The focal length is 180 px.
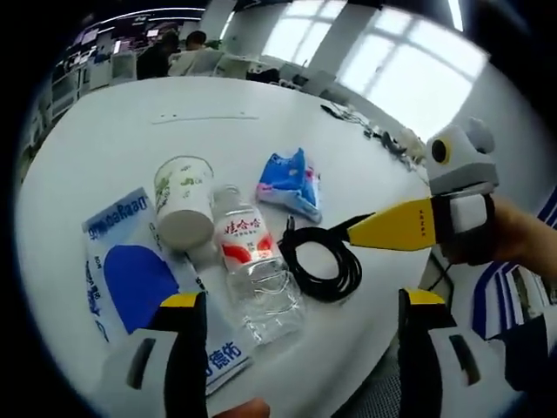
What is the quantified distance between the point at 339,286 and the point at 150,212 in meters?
0.24

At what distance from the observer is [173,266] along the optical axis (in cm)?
14.7

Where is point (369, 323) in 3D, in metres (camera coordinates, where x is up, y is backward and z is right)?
(-0.145, -0.202, 0.097)

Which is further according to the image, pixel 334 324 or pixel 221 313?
pixel 334 324

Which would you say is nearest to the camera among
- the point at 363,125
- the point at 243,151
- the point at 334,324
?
the point at 334,324

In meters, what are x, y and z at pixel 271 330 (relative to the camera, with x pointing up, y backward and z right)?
(-0.111, -0.152, -0.024)

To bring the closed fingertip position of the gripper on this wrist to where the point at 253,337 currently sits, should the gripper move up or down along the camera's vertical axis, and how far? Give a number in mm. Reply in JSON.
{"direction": "down", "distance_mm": 64}

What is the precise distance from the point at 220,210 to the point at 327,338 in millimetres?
181

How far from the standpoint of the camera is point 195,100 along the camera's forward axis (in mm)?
420

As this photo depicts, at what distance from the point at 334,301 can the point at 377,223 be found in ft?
0.52

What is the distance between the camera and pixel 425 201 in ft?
0.28

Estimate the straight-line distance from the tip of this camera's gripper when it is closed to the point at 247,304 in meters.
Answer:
0.06

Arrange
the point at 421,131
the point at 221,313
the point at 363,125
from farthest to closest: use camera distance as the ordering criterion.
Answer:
the point at 421,131 > the point at 363,125 > the point at 221,313

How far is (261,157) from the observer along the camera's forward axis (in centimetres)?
34.4

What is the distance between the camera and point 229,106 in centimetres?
46.1

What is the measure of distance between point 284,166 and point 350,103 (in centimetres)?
247.8

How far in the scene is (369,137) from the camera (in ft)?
3.02

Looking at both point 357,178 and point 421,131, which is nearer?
point 357,178

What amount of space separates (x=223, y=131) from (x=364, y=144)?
63.7 cm

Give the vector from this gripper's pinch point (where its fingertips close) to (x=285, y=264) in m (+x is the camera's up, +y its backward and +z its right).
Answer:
(0.006, -0.040, -0.008)

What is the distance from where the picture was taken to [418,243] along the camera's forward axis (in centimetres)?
8.4

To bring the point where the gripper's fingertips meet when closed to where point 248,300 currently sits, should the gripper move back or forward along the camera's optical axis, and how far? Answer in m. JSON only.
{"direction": "forward", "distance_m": 0.026}

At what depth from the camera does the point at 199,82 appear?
0.57 meters

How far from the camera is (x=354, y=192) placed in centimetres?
40.7

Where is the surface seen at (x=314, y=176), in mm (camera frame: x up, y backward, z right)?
(79, -369, 36)

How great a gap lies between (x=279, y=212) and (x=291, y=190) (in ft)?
0.12

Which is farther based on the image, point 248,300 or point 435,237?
point 248,300
